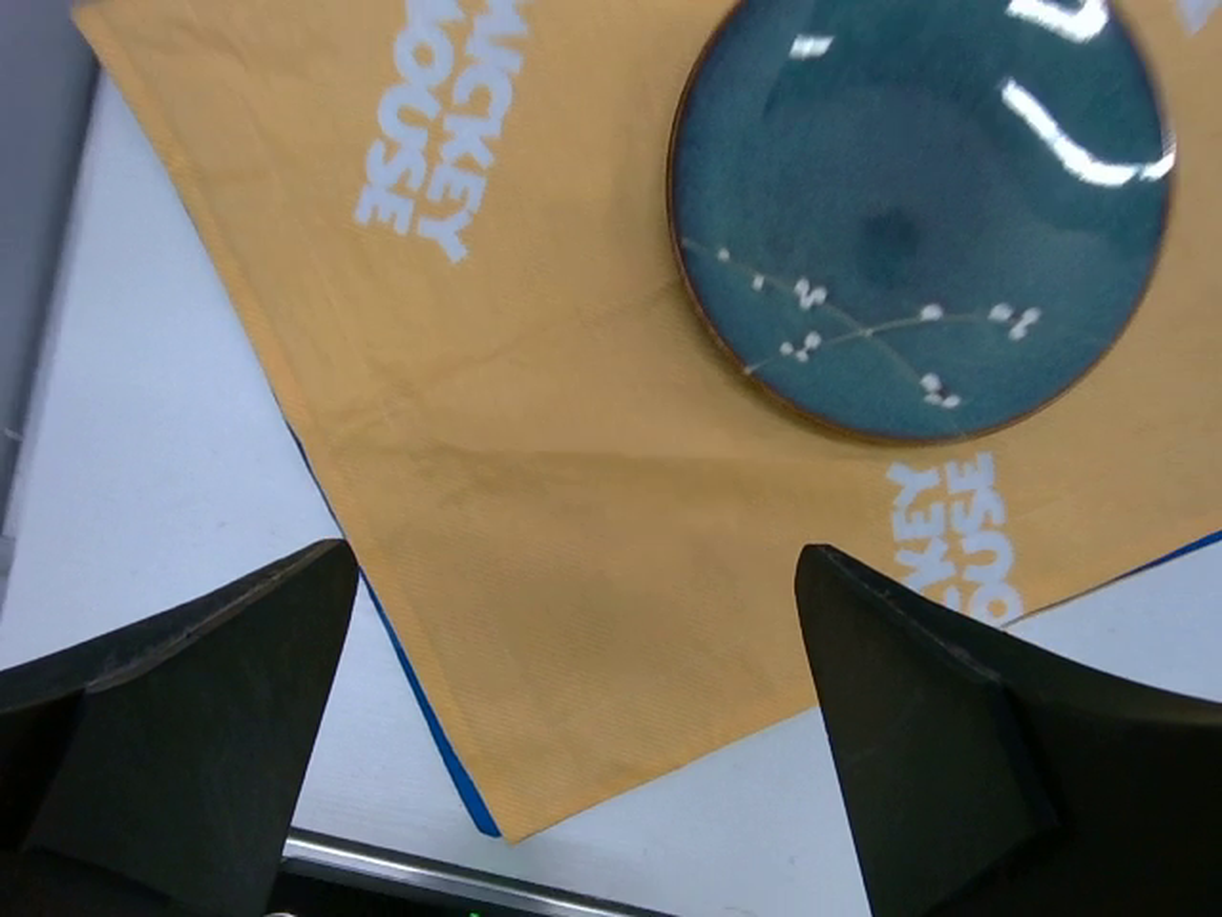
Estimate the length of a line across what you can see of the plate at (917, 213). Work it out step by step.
Real size: about 21.1 cm
Opposite edges: (673, 220), (1165, 220)
Apparent size = 1165 - 673 = 492 px
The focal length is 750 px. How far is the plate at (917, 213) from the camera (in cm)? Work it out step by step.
Depth = focal length * real size / apparent size = 750 * 21.1 / 492 = 32.2 cm
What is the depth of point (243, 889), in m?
0.104
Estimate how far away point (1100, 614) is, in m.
0.358
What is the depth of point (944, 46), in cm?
31.9
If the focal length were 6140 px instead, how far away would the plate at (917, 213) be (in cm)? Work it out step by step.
Depth = focal length * real size / apparent size = 6140 * 21.1 / 492 = 263.3 cm
